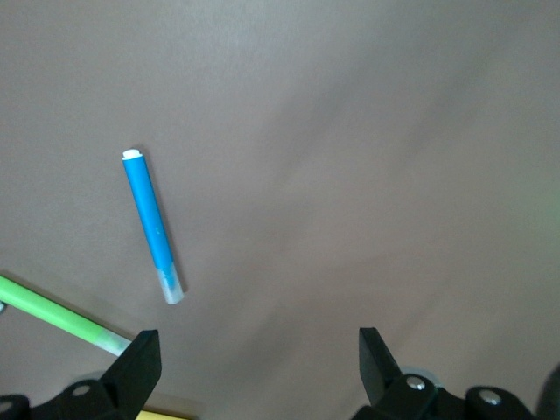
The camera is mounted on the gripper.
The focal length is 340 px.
- left/right shift for the blue marker seen at column 133, row 159: Left by 4.0 in
- wrist image vertical delta from the gripper's centerline to the blue marker seen at column 133, row 159: Up by 3.5 in
- forward reach from the gripper tips to the blue marker seen at column 133, row 159: 4.0 in
